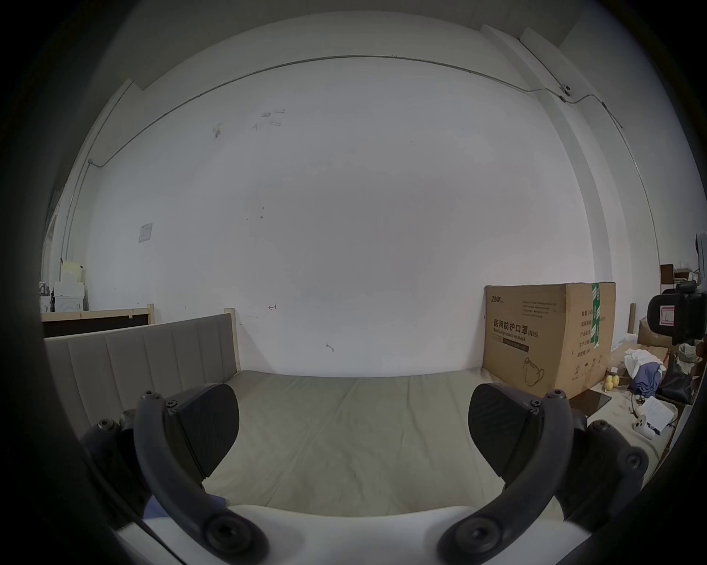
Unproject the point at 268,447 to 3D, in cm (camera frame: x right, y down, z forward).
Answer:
(-26.2, 50.1, 47.2)

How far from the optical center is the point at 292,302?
3.713 feet

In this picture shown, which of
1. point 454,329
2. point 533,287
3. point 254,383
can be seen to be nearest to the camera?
point 533,287

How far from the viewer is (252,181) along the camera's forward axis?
1.165m

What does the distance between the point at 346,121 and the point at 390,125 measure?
11.79 inches

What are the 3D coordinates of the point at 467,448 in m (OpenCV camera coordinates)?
(0.338, 0.492, 0.430)

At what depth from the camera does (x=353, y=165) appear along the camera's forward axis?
3.761ft

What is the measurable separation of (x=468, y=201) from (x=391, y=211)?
1.681 feet

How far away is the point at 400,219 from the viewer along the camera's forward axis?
1127 mm

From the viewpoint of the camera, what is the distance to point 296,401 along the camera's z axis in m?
0.792

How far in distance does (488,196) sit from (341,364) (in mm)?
1404

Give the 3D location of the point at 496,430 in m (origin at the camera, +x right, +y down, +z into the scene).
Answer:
(0.058, 0.060, 0.057)

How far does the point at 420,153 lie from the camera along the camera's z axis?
113.5 centimetres

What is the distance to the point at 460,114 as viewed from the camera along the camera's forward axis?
44.38 inches

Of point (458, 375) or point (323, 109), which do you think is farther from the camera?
point (323, 109)

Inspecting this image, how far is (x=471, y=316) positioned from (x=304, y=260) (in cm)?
102.1

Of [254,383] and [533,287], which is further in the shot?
[254,383]

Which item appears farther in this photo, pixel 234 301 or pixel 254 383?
pixel 234 301

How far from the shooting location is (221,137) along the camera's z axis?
1.192 metres

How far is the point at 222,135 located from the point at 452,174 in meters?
1.781

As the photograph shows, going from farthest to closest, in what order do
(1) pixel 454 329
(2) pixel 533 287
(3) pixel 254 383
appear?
(1) pixel 454 329, (3) pixel 254 383, (2) pixel 533 287

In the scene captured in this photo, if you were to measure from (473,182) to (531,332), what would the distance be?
0.981 meters

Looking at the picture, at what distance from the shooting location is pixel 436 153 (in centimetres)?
113.1
